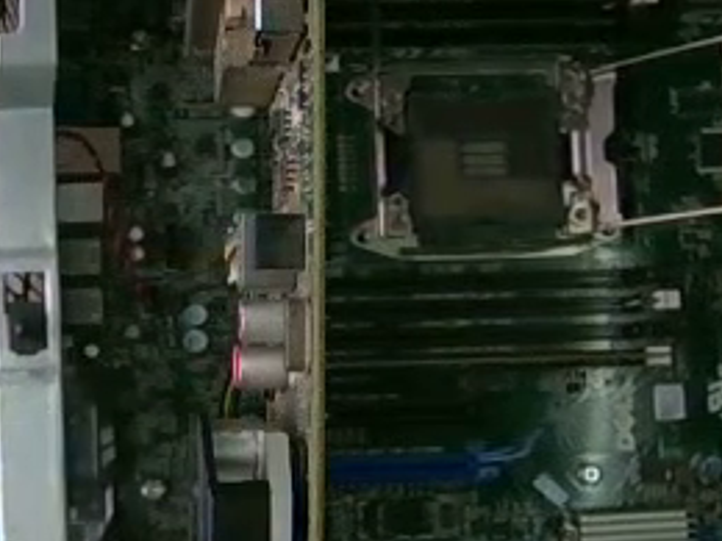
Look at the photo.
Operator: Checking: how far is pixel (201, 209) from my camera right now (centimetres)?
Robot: ~41.4 cm.
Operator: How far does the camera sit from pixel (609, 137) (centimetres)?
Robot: ~43.4 cm.
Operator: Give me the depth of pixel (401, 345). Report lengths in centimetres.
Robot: ~42.0 cm.
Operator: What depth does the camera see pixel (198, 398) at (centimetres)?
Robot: ~40.6 cm.
